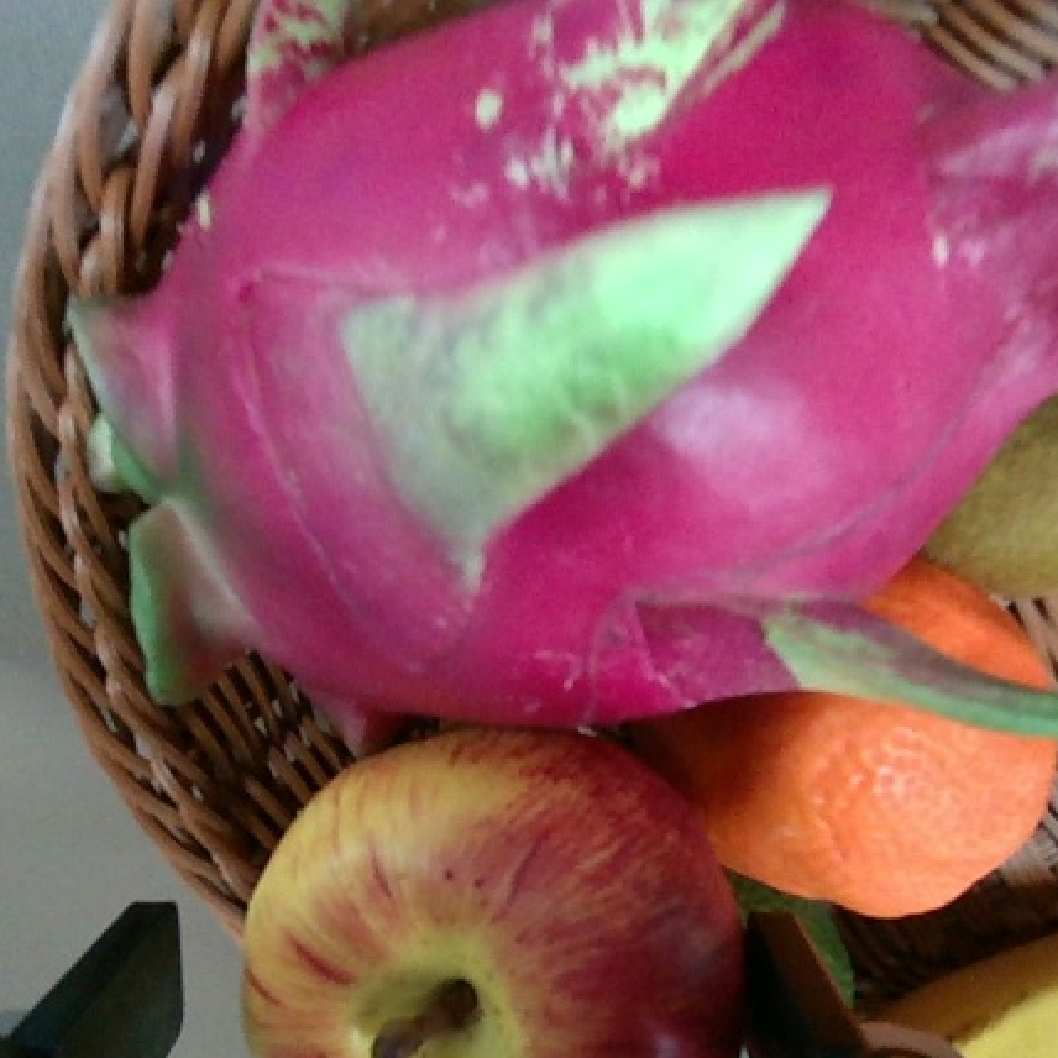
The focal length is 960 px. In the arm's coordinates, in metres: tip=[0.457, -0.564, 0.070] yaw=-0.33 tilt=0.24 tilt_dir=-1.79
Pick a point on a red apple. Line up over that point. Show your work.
Red apple: pixel (493, 987)
Where the gripper would land: (472, 766)
Error right in the picture ≈ 0.006 m
Error up in the picture ≈ 0.029 m (as if seen from straight overhead; perspective puts the point's pixel below the landing spot)
Picture right, in the arm's axes = (cos(yaw), sin(yaw)) = (cos(-0.33), sin(-0.33)) = (0.946, -0.324)
Picture up, in the arm's axes = (-sin(yaw), cos(yaw)) = (0.324, 0.946)
Move = error right × picture right + error up × picture up = 0.006 × (0.946, -0.324) + 0.029 × (0.324, 0.946) = (0.015, 0.025) m
Goal = tip + move = (0.457, -0.564) + (0.015, 0.025) = (0.472, -0.539) m
Distance to move = √(0.015² + 0.025²) = 0.029 m
Lined up already (within 0.02 m)? 0.029 ≥ 0.02, so no
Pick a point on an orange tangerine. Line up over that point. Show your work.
Orange tangerine: pixel (863, 767)
Where the gripper would land: (472, 766)
Error right in the picture ≈ 0.064 m
Error up in the picture ≈ 0.039 m
Picture right, in the arm's axes = (cos(yaw), sin(yaw)) = (cos(-0.33), sin(-0.33)) = (0.946, -0.324)
Picture up, in the arm's axes = (-sin(yaw), cos(yaw)) = (0.324, 0.946)
Move = error right × picture right + error up × picture up = 0.064 × (0.946, -0.324) + 0.039 × (0.324, 0.946) = (0.073, 0.016) m
Goal = tip + move = (0.457, -0.564) + (0.073, 0.016) = (0.530, -0.548) m
Distance to move = √(0.073² + 0.016²) = 0.075 m
Lined up already (within 0.02 m)? 0.075 ≥ 0.02, so no
